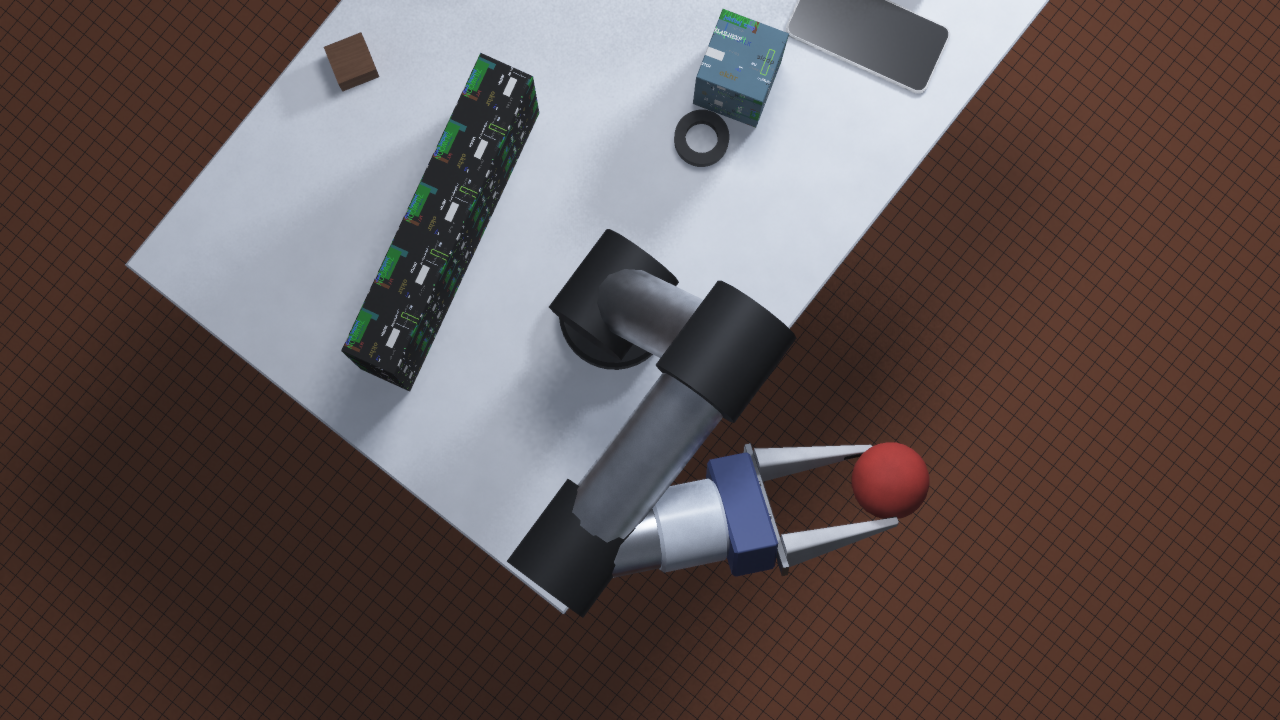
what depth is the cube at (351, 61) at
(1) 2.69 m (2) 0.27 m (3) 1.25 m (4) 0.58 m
(1)
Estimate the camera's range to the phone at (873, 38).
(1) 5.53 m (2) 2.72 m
(2)
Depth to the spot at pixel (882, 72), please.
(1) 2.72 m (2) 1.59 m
(1)
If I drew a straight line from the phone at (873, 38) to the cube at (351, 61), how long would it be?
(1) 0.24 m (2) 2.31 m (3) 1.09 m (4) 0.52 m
(4)
